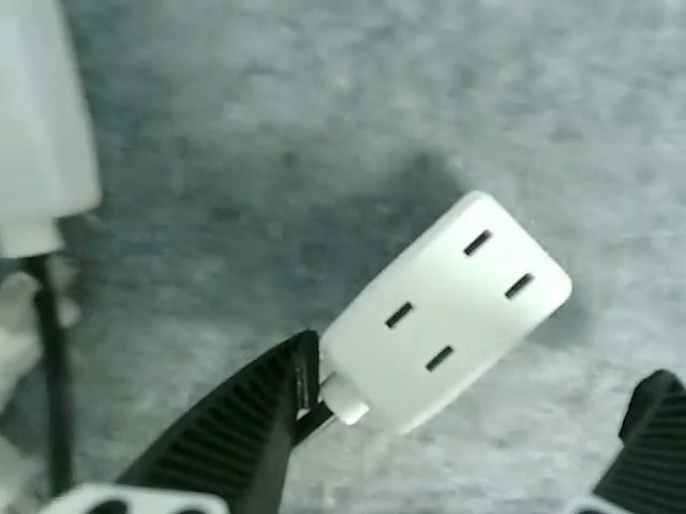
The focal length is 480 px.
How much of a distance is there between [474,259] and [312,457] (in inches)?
2.99

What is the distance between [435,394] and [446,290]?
0.082 ft

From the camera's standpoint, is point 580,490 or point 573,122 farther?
point 580,490

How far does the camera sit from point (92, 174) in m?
0.116

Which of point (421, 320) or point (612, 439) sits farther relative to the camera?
point (612, 439)

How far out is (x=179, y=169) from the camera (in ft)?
0.395

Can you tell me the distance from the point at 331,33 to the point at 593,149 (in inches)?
2.62

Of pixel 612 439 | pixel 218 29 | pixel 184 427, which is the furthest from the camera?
pixel 612 439

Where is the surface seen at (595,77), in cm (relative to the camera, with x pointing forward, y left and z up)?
(11.1, -5.5, 4.1)

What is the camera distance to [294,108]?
0.115m

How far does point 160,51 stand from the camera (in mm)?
113

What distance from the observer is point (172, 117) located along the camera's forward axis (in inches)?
4.61

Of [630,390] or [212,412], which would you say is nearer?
[212,412]

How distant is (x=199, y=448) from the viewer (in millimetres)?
86

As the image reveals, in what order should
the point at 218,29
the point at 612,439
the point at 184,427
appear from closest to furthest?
1. the point at 184,427
2. the point at 218,29
3. the point at 612,439

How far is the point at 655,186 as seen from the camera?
0.115 m

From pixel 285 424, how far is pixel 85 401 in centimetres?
7.0

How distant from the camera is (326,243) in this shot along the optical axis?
0.123 meters

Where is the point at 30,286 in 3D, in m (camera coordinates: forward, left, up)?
(0.117, 0.078, -0.007)

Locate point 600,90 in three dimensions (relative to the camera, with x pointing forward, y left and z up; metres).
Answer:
(0.111, -0.057, 0.039)

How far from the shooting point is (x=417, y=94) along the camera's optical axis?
0.371 feet

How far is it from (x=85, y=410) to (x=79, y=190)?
0.215ft
